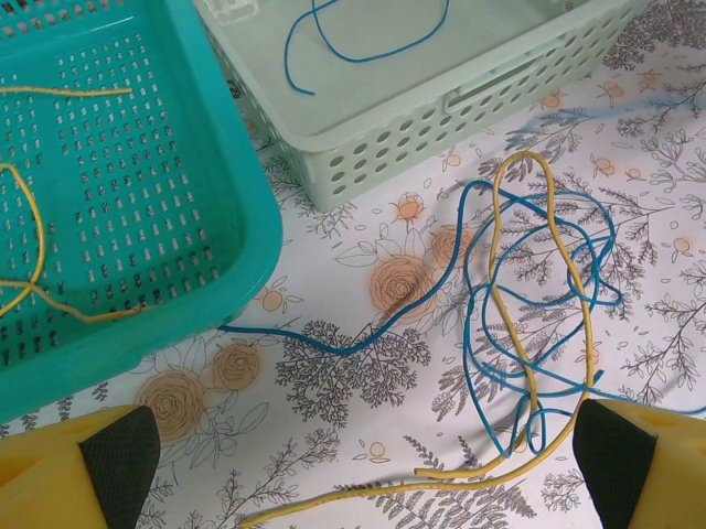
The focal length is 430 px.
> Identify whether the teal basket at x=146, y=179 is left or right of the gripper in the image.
left
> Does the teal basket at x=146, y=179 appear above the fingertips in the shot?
yes
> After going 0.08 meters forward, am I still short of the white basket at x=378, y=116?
yes
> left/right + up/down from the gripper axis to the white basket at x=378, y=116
0.8 centimeters right and 4.7 centimeters up
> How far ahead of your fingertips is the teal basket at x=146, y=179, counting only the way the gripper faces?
21.7 centimeters
